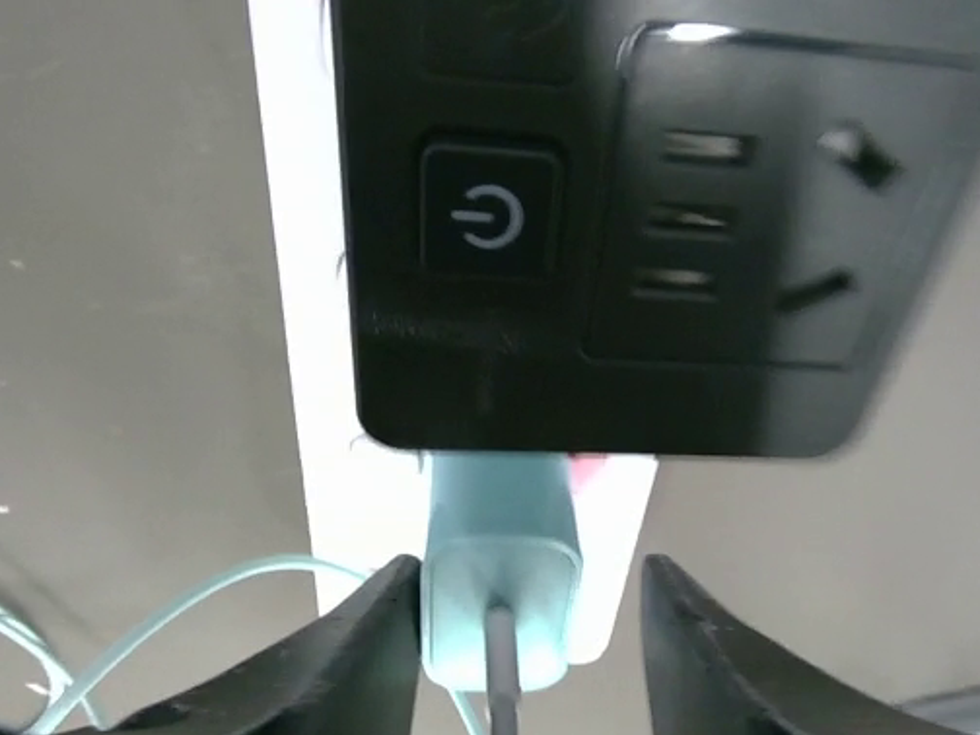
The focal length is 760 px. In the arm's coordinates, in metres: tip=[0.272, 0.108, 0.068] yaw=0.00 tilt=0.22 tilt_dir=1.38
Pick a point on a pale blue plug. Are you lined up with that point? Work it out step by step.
Pale blue plug: at (502, 531)
Spot straight below the gripper: (533, 568)
Gap right in the picture ≈ -0.005 m
Gap up in the picture ≈ 0.021 m
Picture right, in the arm's axes = (cos(yaw), sin(yaw)) = (cos(0.00), sin(0.00)) = (1.000, 0.000)
Picture up, in the arm's axes = (-sin(yaw), cos(yaw)) = (0.000, 1.000)
Move = gap right × picture right + gap up × picture up = -0.005 × (1.000, 0.000) + 0.021 × (0.000, 1.000) = (-0.005, 0.021) m
New position = tip + move = (0.272, 0.108) + (-0.005, 0.021) = (0.267, 0.129) m
Length of the move = √((-0.005)² + 0.021²) = 0.022 m
Lined up (within 0.02 m)? 0.022 ≥ 0.02, so no
